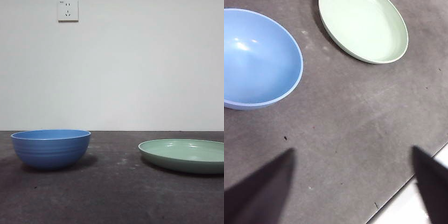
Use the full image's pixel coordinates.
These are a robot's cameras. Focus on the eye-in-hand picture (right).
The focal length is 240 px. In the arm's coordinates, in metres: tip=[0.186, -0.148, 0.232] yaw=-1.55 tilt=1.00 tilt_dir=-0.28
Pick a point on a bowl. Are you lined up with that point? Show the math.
Bowl: pixel (241, 58)
Going straight down, the gripper lands at: (278, 212)
Offset right in the picture ≈ -0.084 m
Offset up in the picture ≈ 0.181 m
Picture right, in the arm's axes = (cos(yaw), sin(yaw)) = (cos(-1.55), sin(-1.55)) = (0.021, -1.000)
Picture up, in the arm's axes = (-sin(yaw), cos(yaw)) = (1.000, 0.021)
Move = offset right × picture right + offset up × picture up = -0.084 × (0.021, -1.000) + 0.181 × (1.000, 0.021) = (0.179, 0.088) m
Goal = tip + move = (0.186, -0.148) + (0.179, 0.088) = (0.365, -0.060) m
Length of the move = √(0.179² + 0.088²) = 0.199 m
Lined up (within 0.02 m)? 0.199 ≥ 0.02, so no
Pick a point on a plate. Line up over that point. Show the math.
Plate: pixel (362, 19)
Going straight down, the gripper lands at: (278, 212)
Offset right in the picture ≈ 0.107 m
Offset up in the picture ≈ 0.361 m
Picture right, in the arm's axes = (cos(yaw), sin(yaw)) = (cos(-1.55), sin(-1.55)) = (0.021, -1.000)
Picture up, in the arm's axes = (-sin(yaw), cos(yaw)) = (1.000, 0.021)
Move = offset right × picture right + offset up × picture up = 0.107 × (0.021, -1.000) + 0.361 × (1.000, 0.021) = (0.363, -0.099) m
Goal = tip + move = (0.186, -0.148) + (0.363, -0.099) = (0.549, -0.247) m
Length of the move = √(0.363² + (-0.099)²) = 0.376 m
Lined up before the move (within 0.02 m)? 0.376 ≥ 0.02, so no
